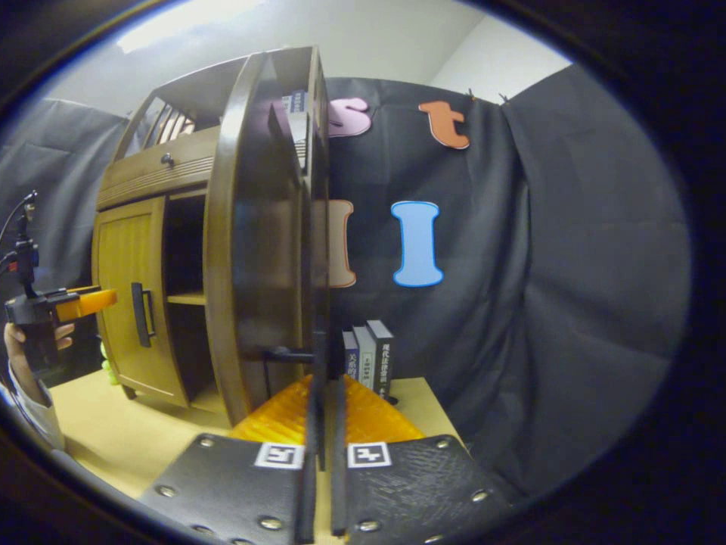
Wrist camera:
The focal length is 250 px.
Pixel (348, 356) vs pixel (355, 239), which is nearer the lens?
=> pixel (348, 356)
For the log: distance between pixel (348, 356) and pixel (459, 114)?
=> 123.9 cm
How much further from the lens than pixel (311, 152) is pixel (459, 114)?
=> 48.0 cm
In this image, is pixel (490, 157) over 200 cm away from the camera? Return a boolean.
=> false
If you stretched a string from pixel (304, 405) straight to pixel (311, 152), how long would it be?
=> 42.7 cm
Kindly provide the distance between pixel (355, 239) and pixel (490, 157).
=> 77.2 cm
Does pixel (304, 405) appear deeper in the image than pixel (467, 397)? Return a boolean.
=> false
